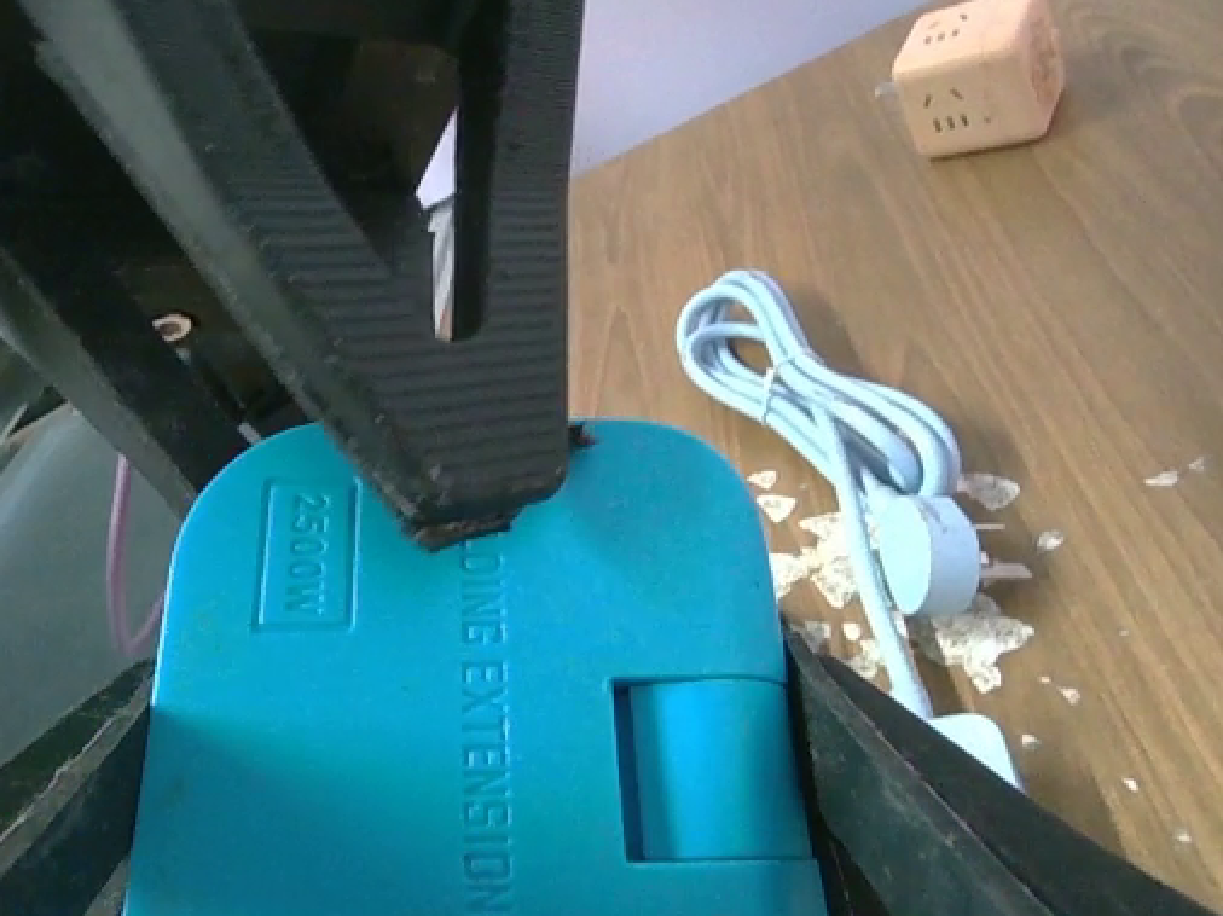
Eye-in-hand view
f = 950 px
Q1. Would the plug near x=926, y=537 make it through a 1 cm-wide passage?
A1. no

Q2. How much distance separates the camera from the plug near x=926, y=537 (cm)? Round it. Reply in plain English.
A2. Somewhere near 28 cm.

